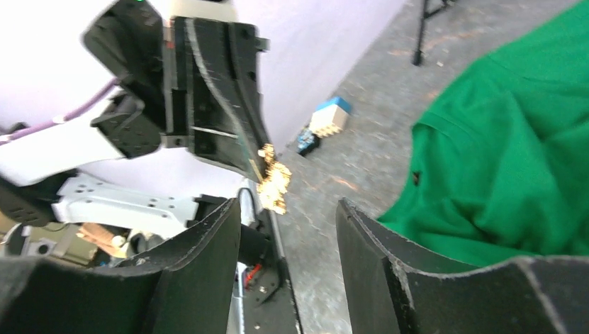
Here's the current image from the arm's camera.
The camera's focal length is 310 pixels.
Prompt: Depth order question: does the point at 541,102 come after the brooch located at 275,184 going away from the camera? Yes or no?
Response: Yes

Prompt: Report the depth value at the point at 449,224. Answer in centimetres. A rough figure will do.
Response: 24 cm

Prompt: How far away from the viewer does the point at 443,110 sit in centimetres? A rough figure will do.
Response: 37 cm

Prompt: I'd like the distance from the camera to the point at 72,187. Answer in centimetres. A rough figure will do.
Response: 44 cm

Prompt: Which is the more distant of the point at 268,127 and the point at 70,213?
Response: The point at 268,127

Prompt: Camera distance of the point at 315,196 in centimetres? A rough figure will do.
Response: 53 cm

